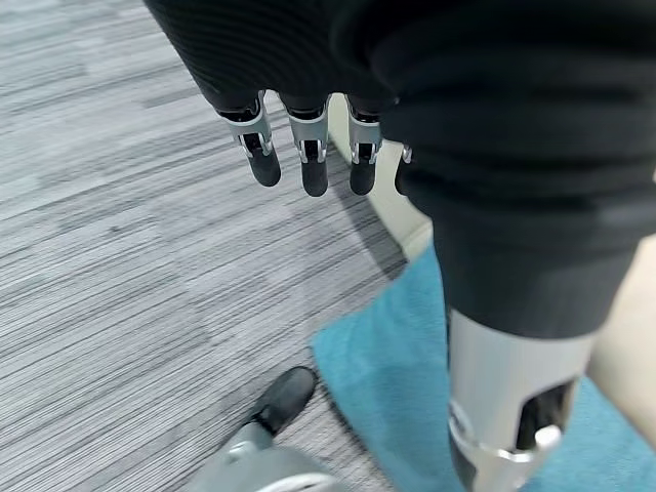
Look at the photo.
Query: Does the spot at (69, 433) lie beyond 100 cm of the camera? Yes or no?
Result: no
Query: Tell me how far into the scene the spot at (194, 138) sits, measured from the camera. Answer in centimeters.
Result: 73.1
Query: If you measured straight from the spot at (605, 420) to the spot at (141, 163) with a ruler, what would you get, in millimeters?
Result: 857
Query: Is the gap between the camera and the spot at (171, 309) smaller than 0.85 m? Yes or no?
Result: yes
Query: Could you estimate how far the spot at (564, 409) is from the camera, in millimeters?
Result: 74
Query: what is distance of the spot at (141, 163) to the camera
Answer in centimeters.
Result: 69.4
